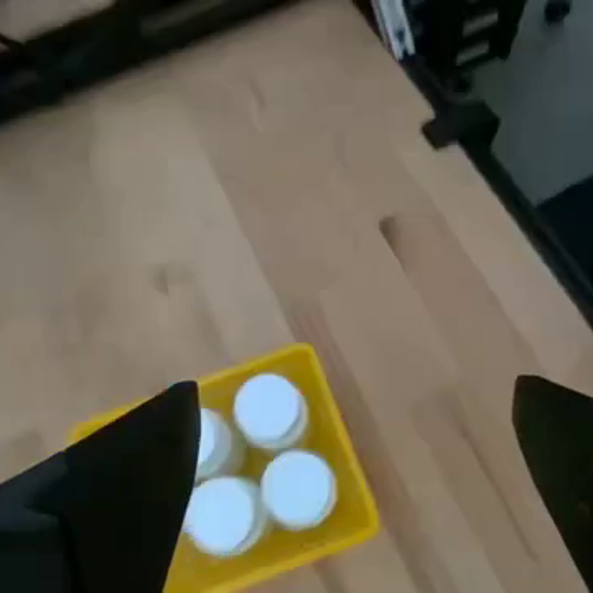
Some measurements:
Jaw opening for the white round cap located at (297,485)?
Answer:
approximately 3.8 centimeters
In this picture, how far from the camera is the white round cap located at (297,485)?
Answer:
approximately 27.4 centimeters
